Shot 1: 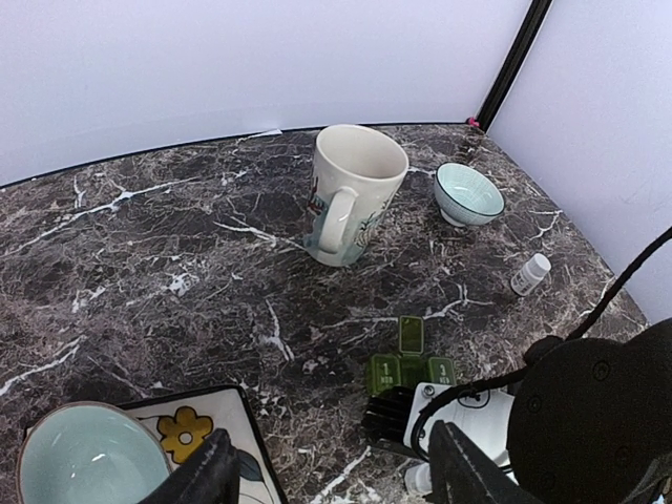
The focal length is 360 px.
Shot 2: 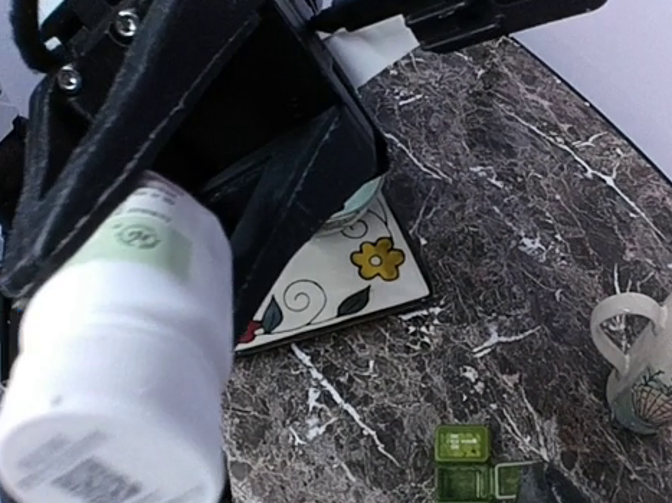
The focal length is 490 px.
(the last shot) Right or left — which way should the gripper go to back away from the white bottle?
right
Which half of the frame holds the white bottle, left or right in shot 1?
right
